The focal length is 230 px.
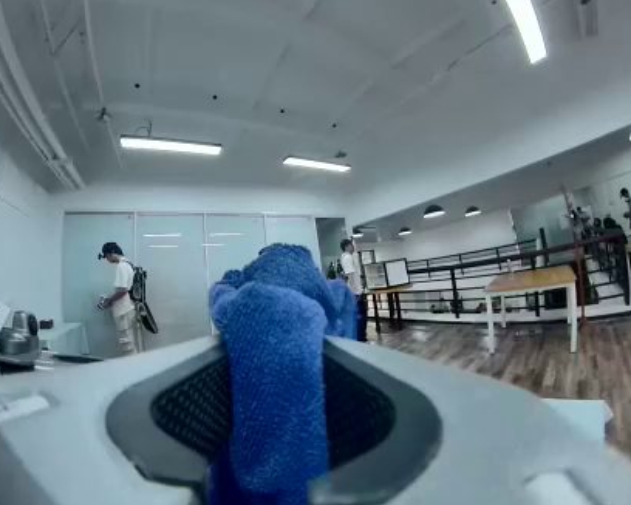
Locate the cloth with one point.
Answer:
[272, 411]

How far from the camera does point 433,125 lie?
3490 mm

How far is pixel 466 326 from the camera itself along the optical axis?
133.27 inches

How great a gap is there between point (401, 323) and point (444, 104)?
3.792 metres

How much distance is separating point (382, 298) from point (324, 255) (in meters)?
1.648

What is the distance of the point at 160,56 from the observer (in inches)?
65.13

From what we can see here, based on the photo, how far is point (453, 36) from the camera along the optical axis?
1.945 metres

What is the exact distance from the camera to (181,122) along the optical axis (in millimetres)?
2703

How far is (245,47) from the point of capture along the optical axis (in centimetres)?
190.4

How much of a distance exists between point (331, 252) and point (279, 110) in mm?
3012

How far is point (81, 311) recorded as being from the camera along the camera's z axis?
2.199m

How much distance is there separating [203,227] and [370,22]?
140.49 inches

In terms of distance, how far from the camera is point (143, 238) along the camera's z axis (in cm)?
278.3

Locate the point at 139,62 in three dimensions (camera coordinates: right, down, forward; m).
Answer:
(-1.917, -2.107, 1.620)

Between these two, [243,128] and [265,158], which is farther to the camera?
[265,158]

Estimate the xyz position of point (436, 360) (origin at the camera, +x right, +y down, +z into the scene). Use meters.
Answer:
(1.405, 1.255, 2.524)

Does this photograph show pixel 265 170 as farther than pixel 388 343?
Yes

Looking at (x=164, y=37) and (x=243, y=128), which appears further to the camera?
(x=243, y=128)
